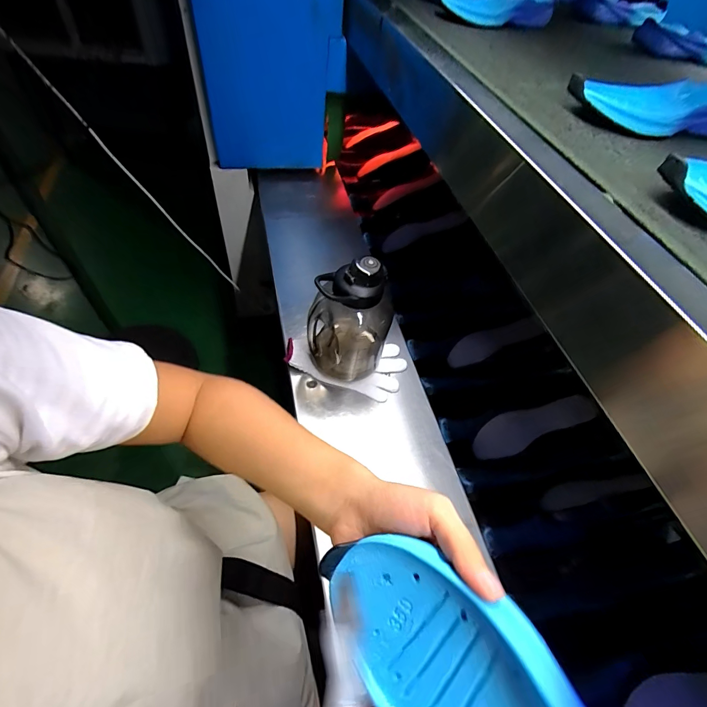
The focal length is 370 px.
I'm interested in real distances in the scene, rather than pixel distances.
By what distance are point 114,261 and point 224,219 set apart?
380 millimetres

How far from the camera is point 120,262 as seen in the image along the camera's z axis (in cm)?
118.1

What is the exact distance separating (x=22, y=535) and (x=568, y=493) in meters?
0.67

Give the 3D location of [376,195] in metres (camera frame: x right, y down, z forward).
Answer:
(0.072, -0.500, 1.169)

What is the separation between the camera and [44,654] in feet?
0.50

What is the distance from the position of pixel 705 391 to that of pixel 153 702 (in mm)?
707

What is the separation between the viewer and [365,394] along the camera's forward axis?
0.66 metres

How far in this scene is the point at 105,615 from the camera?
0.19 meters

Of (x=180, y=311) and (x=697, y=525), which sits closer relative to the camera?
(x=697, y=525)

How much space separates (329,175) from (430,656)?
1.21m

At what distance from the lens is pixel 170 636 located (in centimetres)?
23.7

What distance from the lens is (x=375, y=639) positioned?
0.21 m

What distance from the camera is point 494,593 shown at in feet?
0.61

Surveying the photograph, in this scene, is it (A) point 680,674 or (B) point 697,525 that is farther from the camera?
(B) point 697,525

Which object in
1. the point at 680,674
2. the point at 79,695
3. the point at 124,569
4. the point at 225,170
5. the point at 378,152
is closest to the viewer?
the point at 79,695

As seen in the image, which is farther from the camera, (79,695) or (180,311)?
(180,311)

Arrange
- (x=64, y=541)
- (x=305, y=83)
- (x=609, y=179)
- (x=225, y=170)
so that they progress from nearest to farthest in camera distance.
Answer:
1. (x=64, y=541)
2. (x=609, y=179)
3. (x=305, y=83)
4. (x=225, y=170)

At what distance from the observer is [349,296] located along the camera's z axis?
52.3cm

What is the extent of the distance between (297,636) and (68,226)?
116.8 centimetres

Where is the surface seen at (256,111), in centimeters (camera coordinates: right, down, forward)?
(-22.0, -55.1, 84.1)

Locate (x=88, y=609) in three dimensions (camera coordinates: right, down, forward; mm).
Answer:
(-130, 125, 181)

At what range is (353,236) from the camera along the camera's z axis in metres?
0.99

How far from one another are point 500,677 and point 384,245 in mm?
1000
